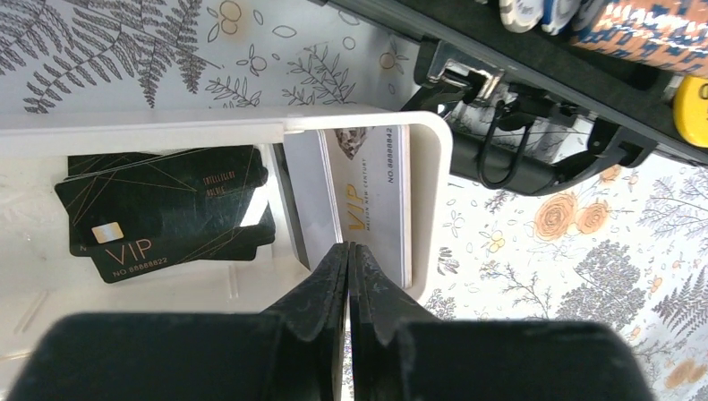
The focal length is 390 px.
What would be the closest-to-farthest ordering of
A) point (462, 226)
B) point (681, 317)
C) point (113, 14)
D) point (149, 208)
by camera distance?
point (113, 14)
point (149, 208)
point (462, 226)
point (681, 317)

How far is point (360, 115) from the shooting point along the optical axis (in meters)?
0.15

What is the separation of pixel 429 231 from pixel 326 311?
0.328 ft

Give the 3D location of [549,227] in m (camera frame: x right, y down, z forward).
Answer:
(0.146, 0.021, 0.286)

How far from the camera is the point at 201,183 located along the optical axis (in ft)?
0.60

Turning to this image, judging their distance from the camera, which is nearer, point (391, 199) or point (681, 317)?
point (391, 199)

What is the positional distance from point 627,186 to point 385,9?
10.42 inches

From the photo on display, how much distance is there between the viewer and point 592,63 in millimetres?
185

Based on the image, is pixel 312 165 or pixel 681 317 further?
pixel 681 317

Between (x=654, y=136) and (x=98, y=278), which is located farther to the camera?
(x=654, y=136)

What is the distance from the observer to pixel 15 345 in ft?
0.52

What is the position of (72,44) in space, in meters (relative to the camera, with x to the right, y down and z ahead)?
(-0.113, -0.063, 0.155)

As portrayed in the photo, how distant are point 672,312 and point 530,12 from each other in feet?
1.35

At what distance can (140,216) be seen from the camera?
7.07 inches

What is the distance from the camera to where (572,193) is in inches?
11.06

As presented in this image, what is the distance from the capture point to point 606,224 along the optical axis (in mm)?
307

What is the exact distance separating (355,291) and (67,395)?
0.07 m

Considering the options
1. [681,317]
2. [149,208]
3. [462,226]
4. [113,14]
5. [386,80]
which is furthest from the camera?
[681,317]

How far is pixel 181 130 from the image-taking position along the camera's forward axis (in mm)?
125

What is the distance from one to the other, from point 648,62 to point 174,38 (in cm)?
21.1

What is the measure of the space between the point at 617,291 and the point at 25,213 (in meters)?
0.43

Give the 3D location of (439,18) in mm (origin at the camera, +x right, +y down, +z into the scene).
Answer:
(33, -69, 146)

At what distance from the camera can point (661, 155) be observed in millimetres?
261
